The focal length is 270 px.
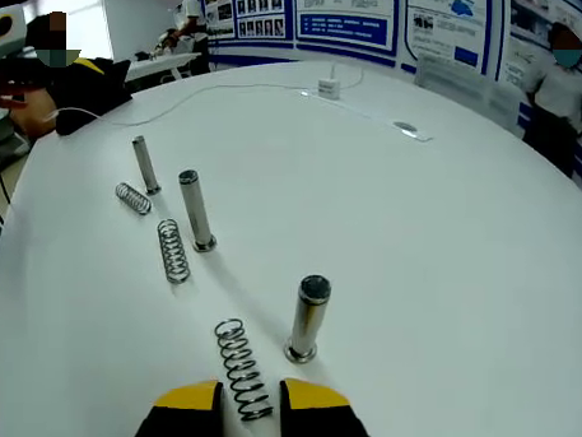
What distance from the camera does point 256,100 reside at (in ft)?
1.55

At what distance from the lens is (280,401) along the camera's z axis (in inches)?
4.09

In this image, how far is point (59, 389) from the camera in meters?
0.09

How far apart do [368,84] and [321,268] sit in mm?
693

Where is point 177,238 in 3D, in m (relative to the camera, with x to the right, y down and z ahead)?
(-0.079, 0.013, 0.176)

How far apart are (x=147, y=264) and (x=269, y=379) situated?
0.11 metres

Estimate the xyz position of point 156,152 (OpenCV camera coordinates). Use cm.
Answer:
(-16.6, -8.9, 30.3)

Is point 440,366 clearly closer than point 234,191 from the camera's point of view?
Yes

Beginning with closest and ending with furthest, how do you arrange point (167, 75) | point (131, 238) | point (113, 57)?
1. point (131, 238)
2. point (167, 75)
3. point (113, 57)

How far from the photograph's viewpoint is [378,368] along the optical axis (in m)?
0.12

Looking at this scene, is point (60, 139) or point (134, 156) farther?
point (60, 139)

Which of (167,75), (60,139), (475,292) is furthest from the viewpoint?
(167,75)

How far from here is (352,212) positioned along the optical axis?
21.8cm

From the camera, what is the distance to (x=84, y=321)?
0.406 ft

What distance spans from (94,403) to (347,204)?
0.23 metres

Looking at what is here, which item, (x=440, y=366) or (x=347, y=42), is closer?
(x=440, y=366)

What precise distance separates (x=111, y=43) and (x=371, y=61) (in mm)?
3812

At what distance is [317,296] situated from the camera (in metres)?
0.09

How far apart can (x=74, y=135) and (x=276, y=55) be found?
306.0 cm

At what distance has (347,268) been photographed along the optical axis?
0.17 m

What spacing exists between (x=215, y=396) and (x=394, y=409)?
0.09 meters

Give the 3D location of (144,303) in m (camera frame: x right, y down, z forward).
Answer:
(-0.089, 0.051, 0.140)

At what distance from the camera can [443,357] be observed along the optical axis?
0.405 ft
